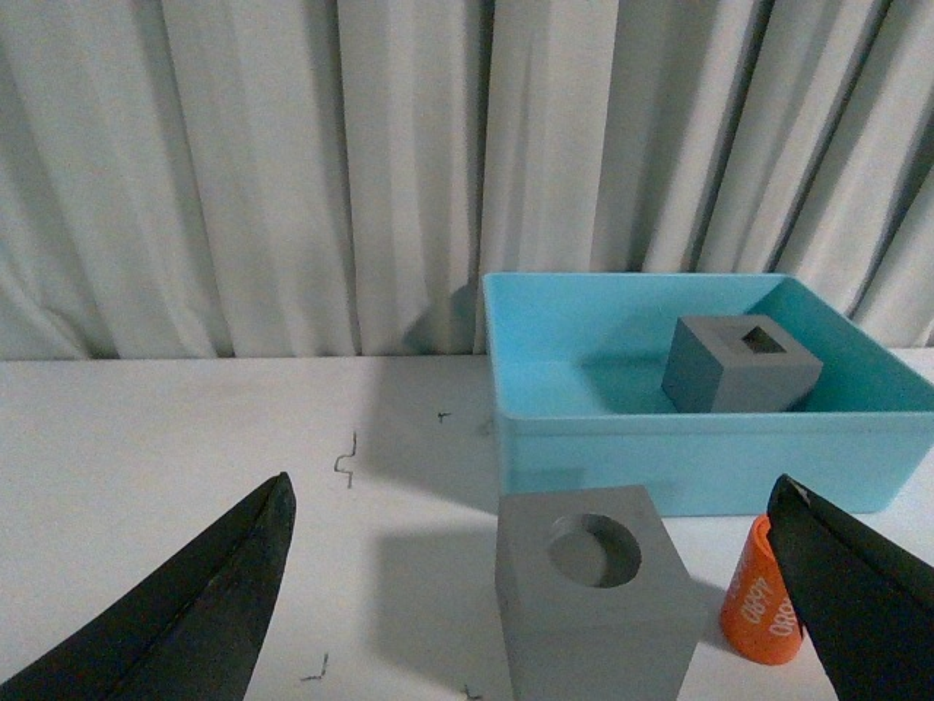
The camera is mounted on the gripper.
EE vertical move in image to aim at the round-hole cube at (597, 592): down
the cylinder at (759, 602) left/right from fingers: right by 6.0 inches
hand-cam up/down offset from the gripper axis to the cylinder at (759, 602): down by 8.2 inches
the round-hole cube at (597, 592) horizontal offset from tool tip: right by 2.2 inches
